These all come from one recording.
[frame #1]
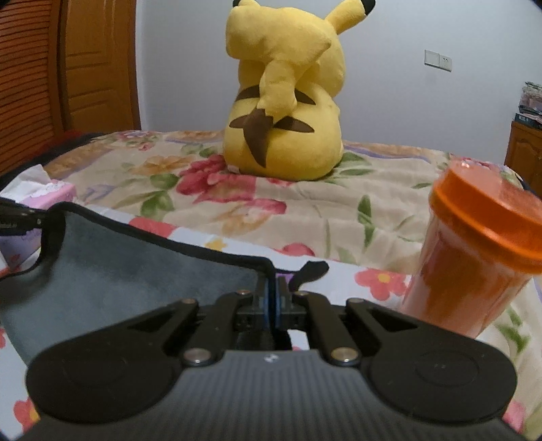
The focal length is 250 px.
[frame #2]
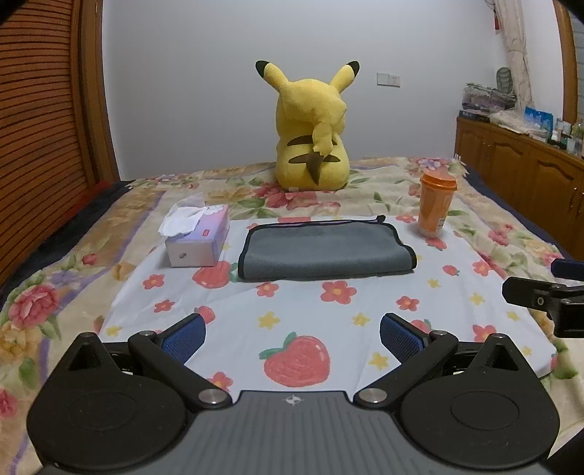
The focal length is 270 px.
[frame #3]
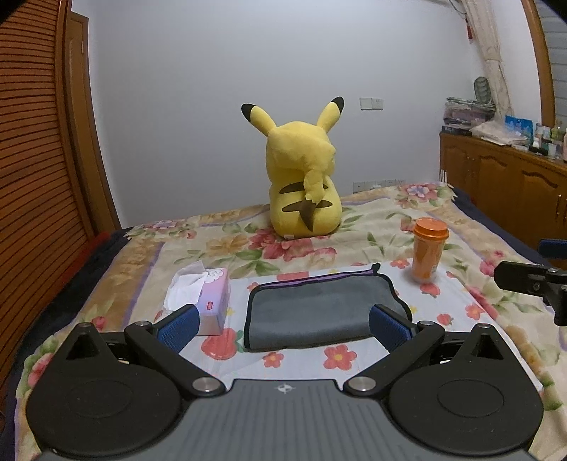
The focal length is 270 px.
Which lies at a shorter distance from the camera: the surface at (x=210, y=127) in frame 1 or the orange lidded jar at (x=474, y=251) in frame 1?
The orange lidded jar at (x=474, y=251) in frame 1 is in front.
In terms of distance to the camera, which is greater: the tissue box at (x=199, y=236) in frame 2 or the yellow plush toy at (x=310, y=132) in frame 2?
The yellow plush toy is the farther one.
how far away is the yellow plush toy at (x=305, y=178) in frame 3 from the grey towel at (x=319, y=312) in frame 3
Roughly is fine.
~412 mm
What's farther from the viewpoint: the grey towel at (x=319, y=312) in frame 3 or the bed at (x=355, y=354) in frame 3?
I'd go with the grey towel.
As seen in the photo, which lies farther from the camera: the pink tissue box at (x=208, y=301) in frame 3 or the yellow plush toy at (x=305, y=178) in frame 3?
The yellow plush toy is more distant.
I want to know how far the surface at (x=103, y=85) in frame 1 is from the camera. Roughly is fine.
I'd estimate 1189 mm.
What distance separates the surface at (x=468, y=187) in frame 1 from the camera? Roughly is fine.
The depth is 83 mm.
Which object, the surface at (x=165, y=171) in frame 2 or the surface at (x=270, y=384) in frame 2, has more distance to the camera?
The surface at (x=165, y=171) in frame 2 lies farther out.
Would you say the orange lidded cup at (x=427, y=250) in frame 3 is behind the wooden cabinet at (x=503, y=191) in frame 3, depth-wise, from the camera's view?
no
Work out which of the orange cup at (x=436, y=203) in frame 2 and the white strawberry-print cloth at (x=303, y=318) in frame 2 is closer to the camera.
The white strawberry-print cloth, by the look of it.
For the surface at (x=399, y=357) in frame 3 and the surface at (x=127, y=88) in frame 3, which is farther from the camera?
The surface at (x=127, y=88) in frame 3 lies farther out.
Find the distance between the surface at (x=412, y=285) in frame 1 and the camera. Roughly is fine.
About 136 mm.
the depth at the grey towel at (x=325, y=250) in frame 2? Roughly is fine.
About 483 mm from the camera.
